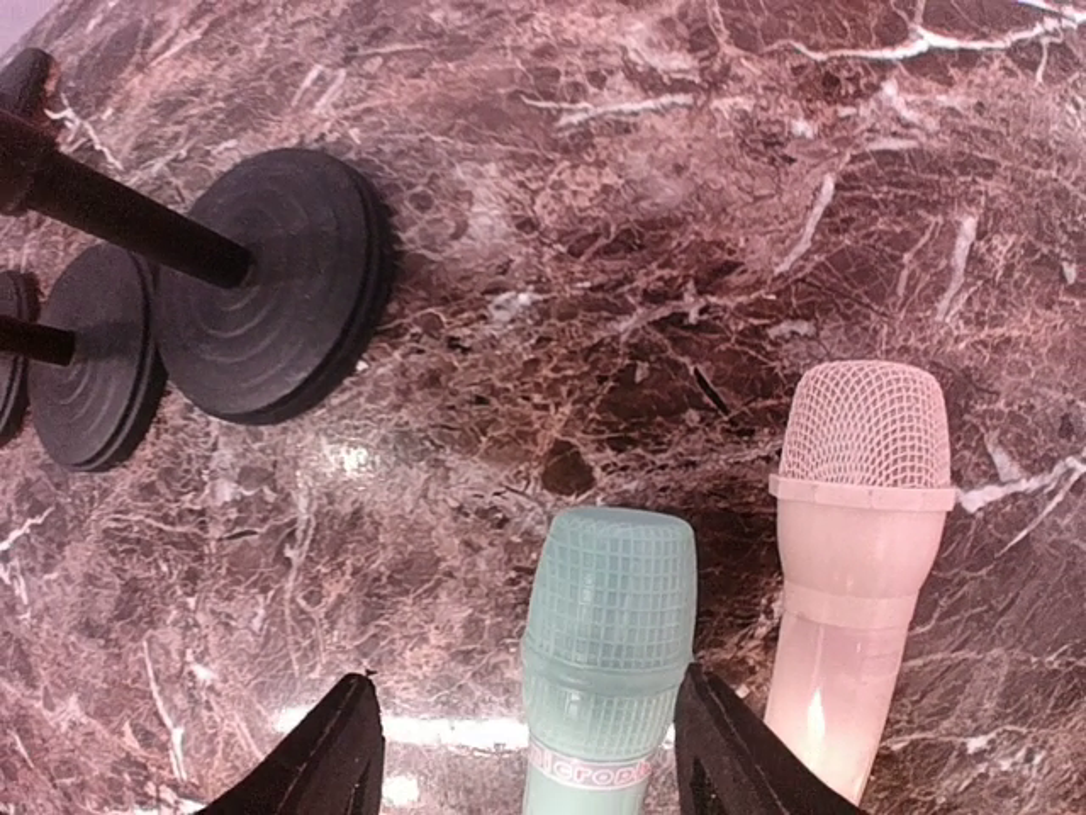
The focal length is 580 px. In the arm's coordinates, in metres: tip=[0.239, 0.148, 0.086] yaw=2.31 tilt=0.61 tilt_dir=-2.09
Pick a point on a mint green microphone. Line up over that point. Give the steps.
Mint green microphone: pixel (608, 637)
Going straight down, the gripper lands at: (561, 654)
Error right in the picture ≈ 0.010 m
Error up in the picture ≈ 0.004 m
Picture right, in the arm's axes = (cos(yaw), sin(yaw)) = (cos(2.31), sin(2.31)) = (-0.674, 0.739)
Picture up, in the arm's axes = (-sin(yaw), cos(yaw)) = (-0.739, -0.674)
Move = error right * picture right + error up * picture up = 0.010 * (-0.674, 0.739) + 0.004 * (-0.739, -0.674) = (-0.010, 0.005) m
Goal = tip + move = (0.239, 0.148) + (-0.010, 0.005) = (0.229, 0.153) m
Distance to move = sqrt((-0.010)^2 + 0.005^2) = 0.011 m
Lined up before moving (within 0.02 m)? 0.011 < 0.02, so yes
